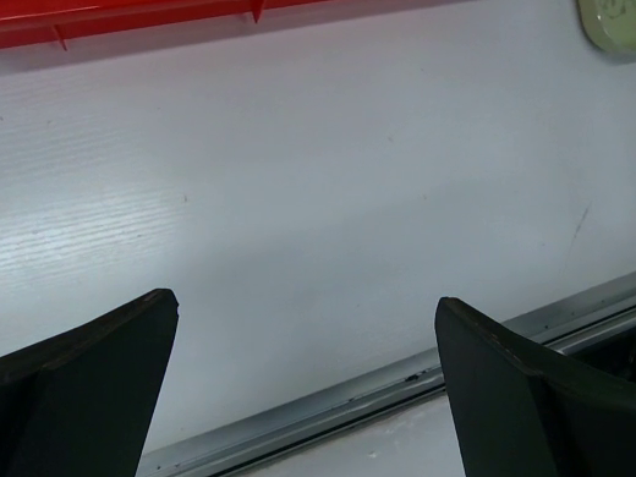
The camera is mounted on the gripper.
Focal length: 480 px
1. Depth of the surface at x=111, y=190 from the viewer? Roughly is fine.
About 14 inches from the camera.
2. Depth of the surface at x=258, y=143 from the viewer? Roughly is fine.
About 16 inches from the camera.
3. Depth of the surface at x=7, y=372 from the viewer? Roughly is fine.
About 3 inches from the camera.
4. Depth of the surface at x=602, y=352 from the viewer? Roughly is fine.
About 19 inches from the camera.
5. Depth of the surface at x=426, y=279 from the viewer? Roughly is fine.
About 17 inches from the camera.
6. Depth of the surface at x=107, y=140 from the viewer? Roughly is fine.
About 14 inches from the camera.
